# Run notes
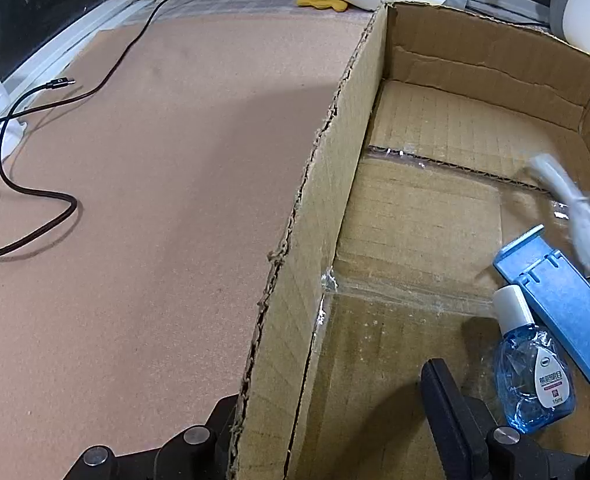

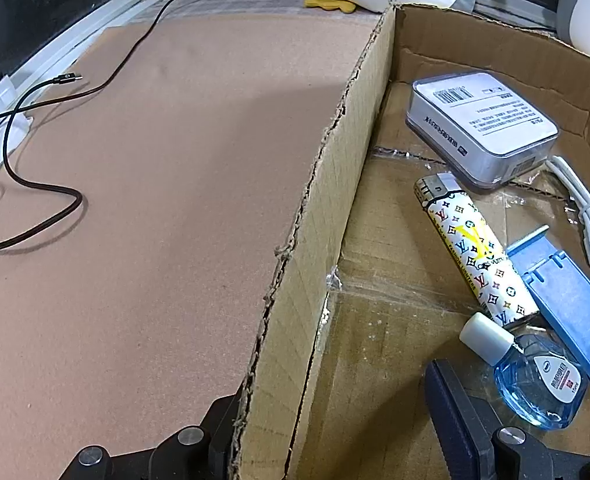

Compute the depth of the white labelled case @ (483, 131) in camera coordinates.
Around 6.0 in.
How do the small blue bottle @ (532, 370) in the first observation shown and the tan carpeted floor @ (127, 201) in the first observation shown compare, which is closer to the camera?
The small blue bottle.
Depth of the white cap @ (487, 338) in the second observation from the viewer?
Around 4.2 in.
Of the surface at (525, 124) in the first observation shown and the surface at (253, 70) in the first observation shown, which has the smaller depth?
The surface at (525, 124) in the first observation shown.
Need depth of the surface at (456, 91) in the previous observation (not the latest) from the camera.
Around 8.4 in.
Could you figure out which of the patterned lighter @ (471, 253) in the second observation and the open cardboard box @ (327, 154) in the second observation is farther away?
The patterned lighter.
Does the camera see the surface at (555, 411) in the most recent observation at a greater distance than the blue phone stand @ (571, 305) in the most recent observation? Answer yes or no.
No.
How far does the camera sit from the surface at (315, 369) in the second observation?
Around 4.9 in.
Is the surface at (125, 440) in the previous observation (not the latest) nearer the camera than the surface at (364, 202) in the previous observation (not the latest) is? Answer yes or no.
Yes.
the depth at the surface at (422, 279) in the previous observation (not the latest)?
Around 5.6 in.
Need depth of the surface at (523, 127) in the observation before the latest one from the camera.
Around 7.7 in.
